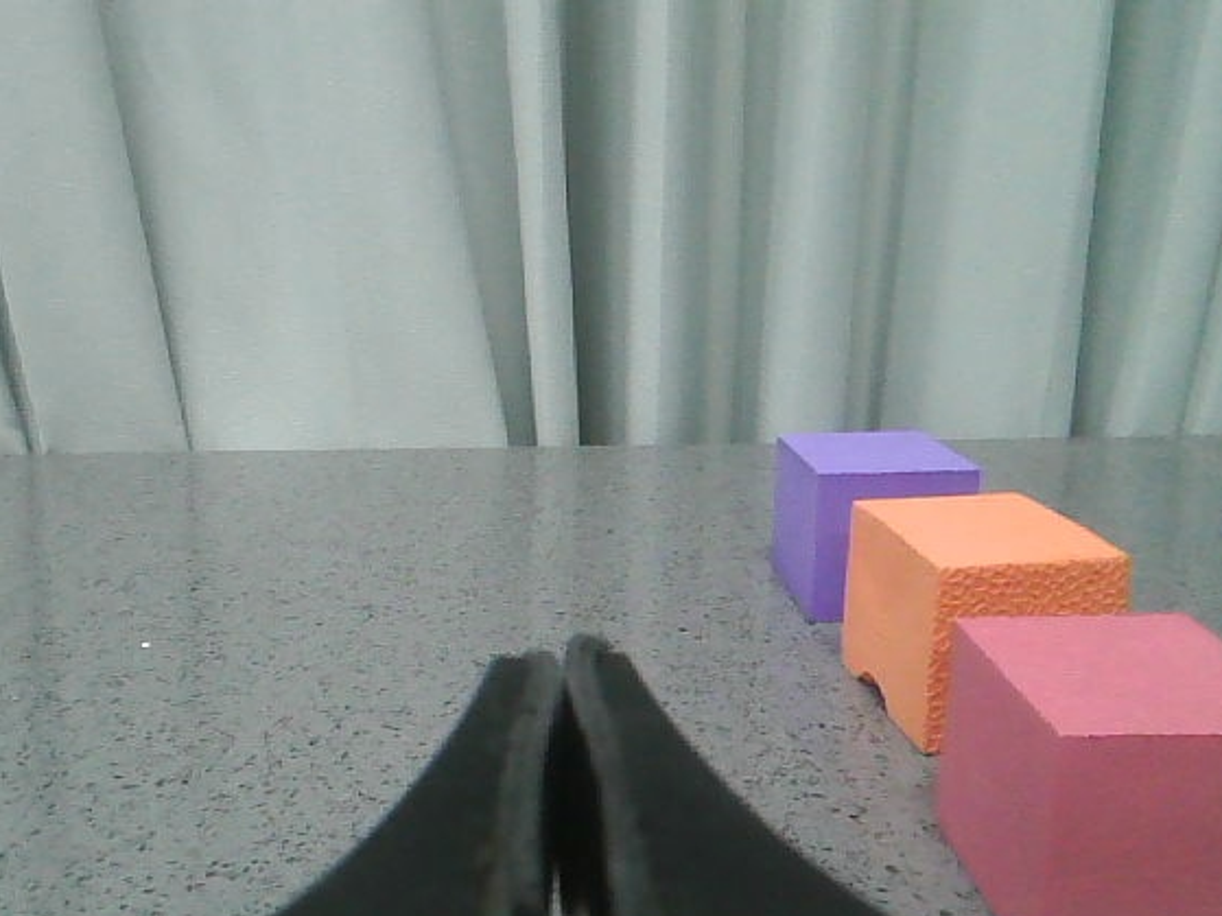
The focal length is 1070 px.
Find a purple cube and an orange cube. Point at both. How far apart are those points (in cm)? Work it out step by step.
Purple cube: at (829, 471), depth ≈ 39.8 cm
Orange cube: at (936, 558), depth ≈ 31.1 cm
Offset in the image plane ≈ 2.7 cm
Depth offset = 39.8 - 31.1 = 8.7 cm
Total distance = √(offset in the image plane² + depth offset²) = √(2.7² + 8.7²) = 9.1 cm
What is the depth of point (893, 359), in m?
0.696
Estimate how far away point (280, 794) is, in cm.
30.5
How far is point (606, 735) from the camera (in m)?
0.098
